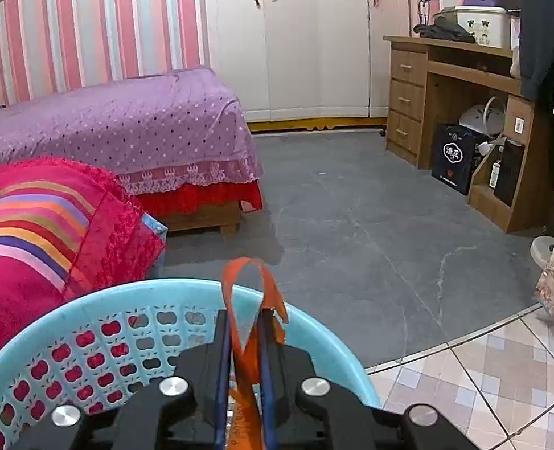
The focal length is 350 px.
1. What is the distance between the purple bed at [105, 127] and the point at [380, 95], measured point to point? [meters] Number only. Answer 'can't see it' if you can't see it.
2.190
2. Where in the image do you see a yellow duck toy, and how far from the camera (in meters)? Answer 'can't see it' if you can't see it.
can't see it
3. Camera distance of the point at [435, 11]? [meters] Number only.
1.902
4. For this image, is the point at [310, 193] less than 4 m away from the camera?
Yep
